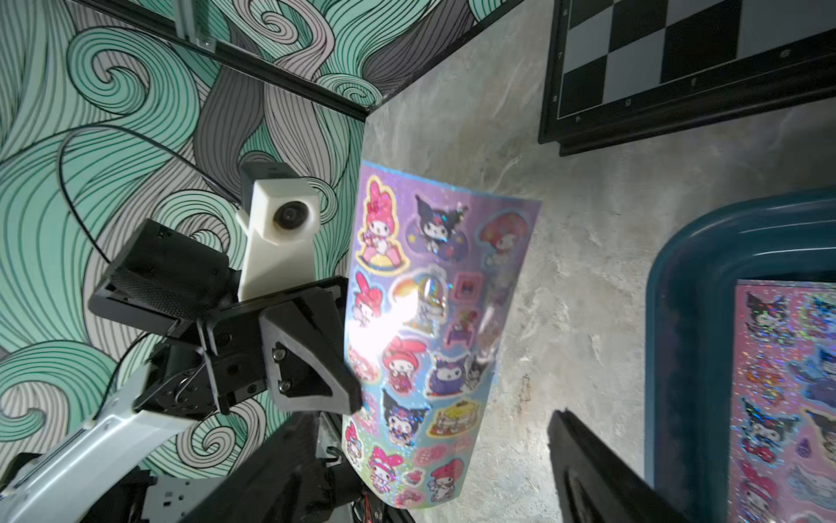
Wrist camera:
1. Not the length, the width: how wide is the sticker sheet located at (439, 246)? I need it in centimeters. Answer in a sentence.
The span of the sticker sheet located at (439, 246) from edge to edge is 7.1cm.
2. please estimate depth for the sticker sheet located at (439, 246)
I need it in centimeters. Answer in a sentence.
The z-distance from the camera to the sticker sheet located at (439, 246) is 10.2cm.
